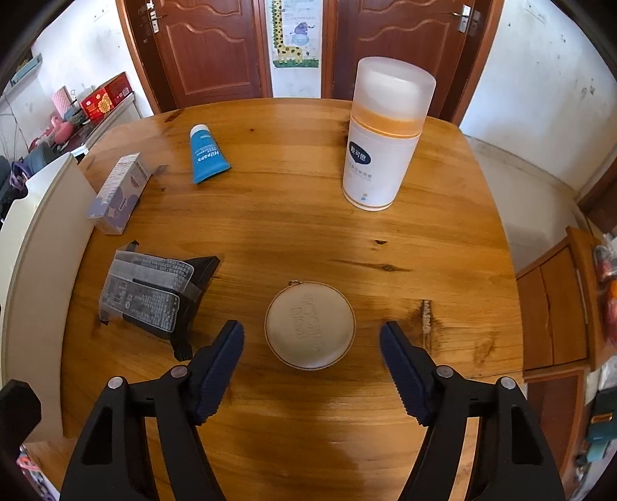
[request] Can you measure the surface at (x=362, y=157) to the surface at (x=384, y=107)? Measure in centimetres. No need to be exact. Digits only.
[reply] 4
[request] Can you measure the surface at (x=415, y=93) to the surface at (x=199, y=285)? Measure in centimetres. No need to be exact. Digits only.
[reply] 17
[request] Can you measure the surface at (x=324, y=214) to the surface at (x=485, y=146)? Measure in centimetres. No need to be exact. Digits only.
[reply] 177
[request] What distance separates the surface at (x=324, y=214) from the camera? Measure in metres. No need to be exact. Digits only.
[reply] 0.18
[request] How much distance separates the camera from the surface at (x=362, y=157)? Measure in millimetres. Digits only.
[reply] 139
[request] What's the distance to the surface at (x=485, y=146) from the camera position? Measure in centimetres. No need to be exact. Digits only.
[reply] 120
